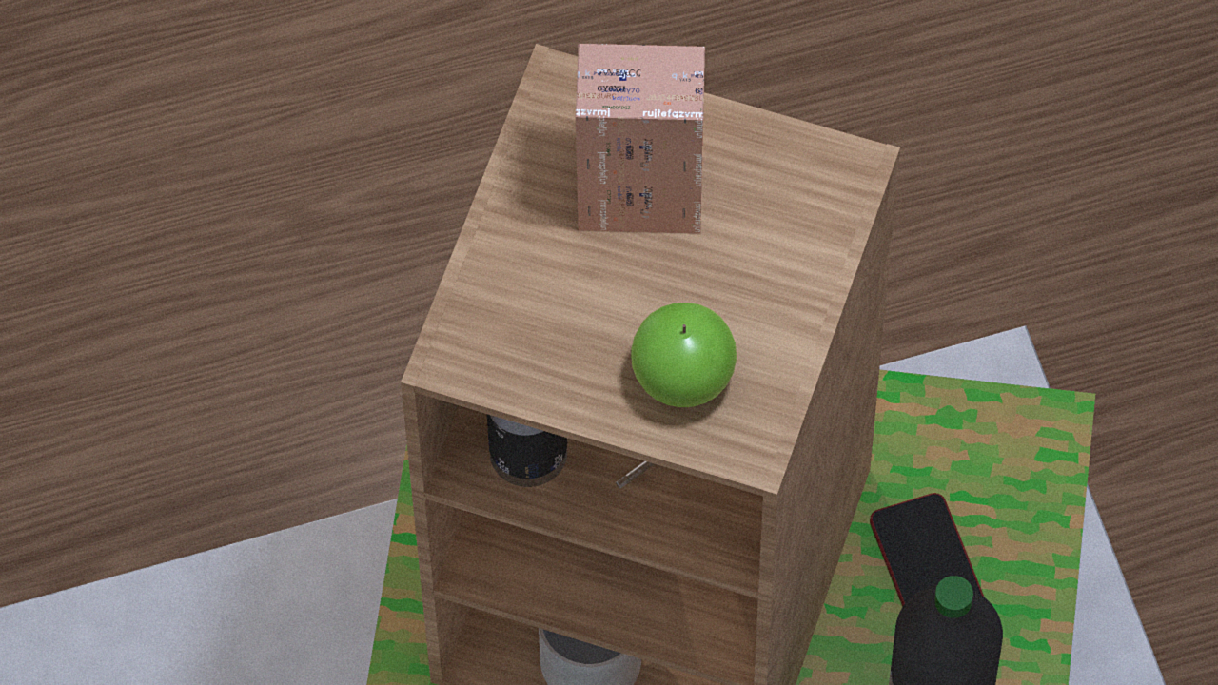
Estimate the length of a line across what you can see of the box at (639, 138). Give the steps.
Actual size ≈ 9.4 cm
Edge pixels: (576, 137), (702, 140)
Apparent size = √((702 − 576)² + (140 − 137)²) = 126 px
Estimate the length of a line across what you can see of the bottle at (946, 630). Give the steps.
Actual size ≈ 8.7 cm
Edge pixels: (894, 630), (1002, 630)
Apparent size = 1002 − 894 = 108 px
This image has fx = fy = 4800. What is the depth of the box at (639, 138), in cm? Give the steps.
Depth = focal length × actual size / apparent size = 4800 × 9.4 / 126 = 358.1 cm
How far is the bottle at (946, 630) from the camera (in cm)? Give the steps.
Depth = focal length × actual size / apparent size = 4800 × 8.7 / 108 = 386.7 cm
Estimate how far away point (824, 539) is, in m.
4.03
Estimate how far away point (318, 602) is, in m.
4.18
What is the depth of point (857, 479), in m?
4.16
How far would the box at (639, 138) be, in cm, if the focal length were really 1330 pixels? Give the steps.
Depth = focal length × actual size / apparent size = 1330 × 9.4 / 126 = 99.2 cm
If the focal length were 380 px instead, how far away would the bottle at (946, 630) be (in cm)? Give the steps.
Depth = focal length × actual size / apparent size = 380 × 8.7 / 108 = 30.6 cm
